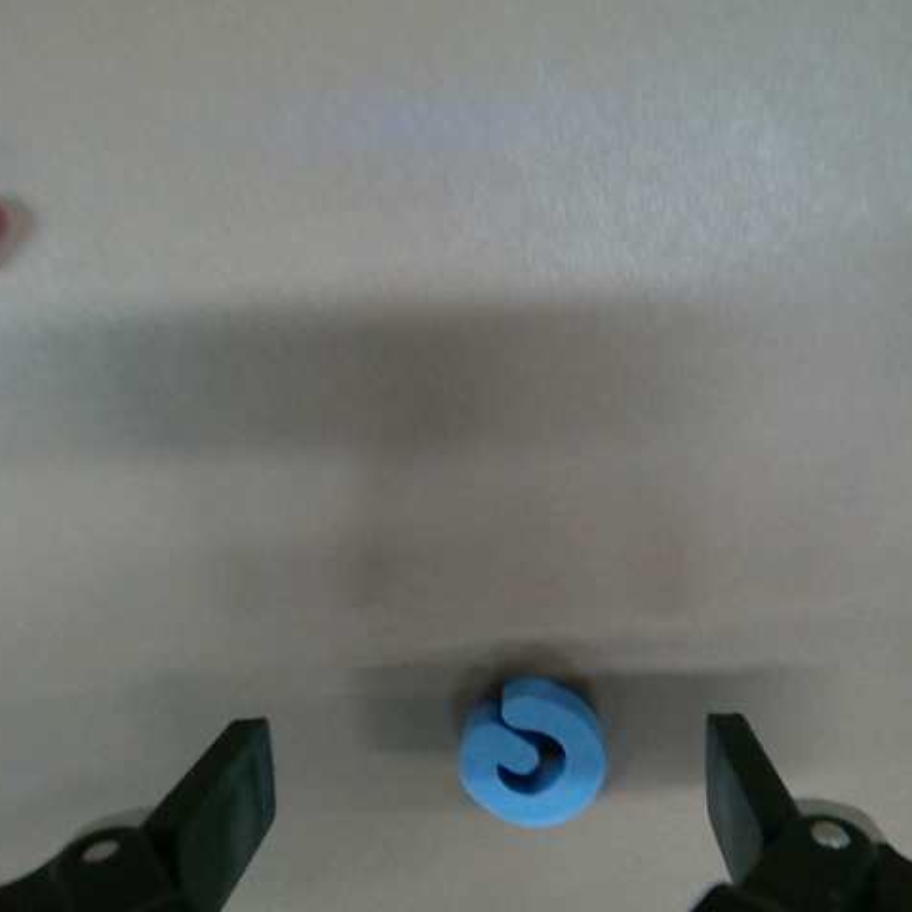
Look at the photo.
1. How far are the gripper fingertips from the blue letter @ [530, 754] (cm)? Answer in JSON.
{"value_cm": 1.1}
